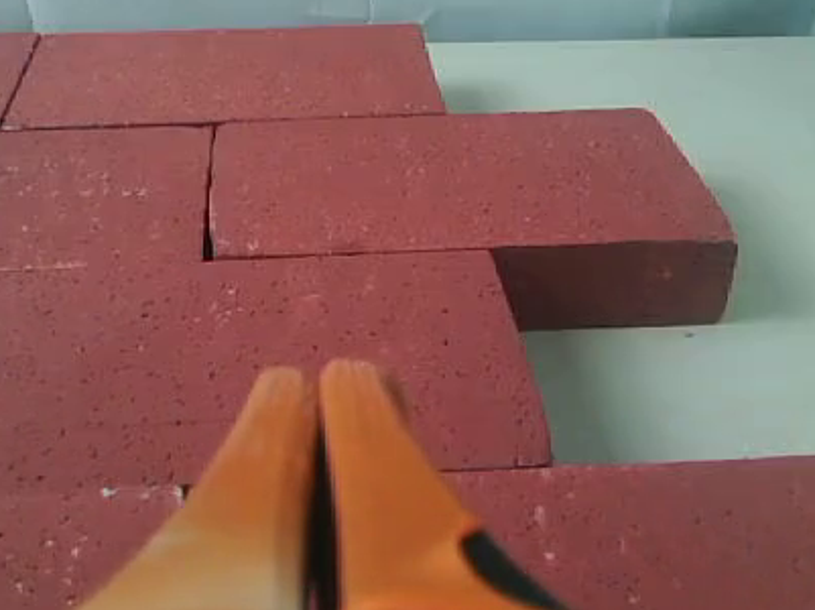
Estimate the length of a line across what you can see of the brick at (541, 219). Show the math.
Actual size ≈ 23.0 cm
Opposite edges: (213, 232), (722, 213)
Apparent size = √((722 - 213)² + (232 - 213)²) = 509 px
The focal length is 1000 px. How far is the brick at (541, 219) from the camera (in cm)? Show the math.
Distance from the camera = focal length × actual size / apparent size = 1000 × 23.0 / 509 = 45.2 cm
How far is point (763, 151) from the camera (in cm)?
59.4
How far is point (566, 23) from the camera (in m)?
0.72
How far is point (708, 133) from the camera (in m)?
0.61
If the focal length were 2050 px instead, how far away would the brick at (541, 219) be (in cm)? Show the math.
Distance from the camera = focal length × actual size / apparent size = 2050 × 23.0 / 509 = 92.6 cm
